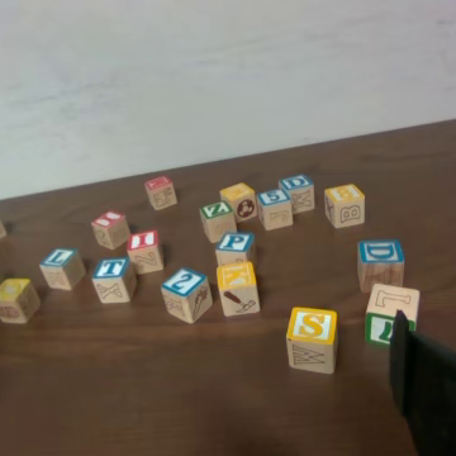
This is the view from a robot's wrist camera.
**From the viewpoint of the camera, is the red-faced cube at (145, 251) to the right or left of the block at (313, 322)? Format: JSON**
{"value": "left"}

**quick one: in the image, would the red-faced cube at (145, 251) go down or up to get to the block at (313, 322)? Format: JSON**
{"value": "down"}

**Look at the block at (313, 322). Is the red-faced cube at (145, 251) closer to the camera than that, or farther? Format: JSON**
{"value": "farther"}

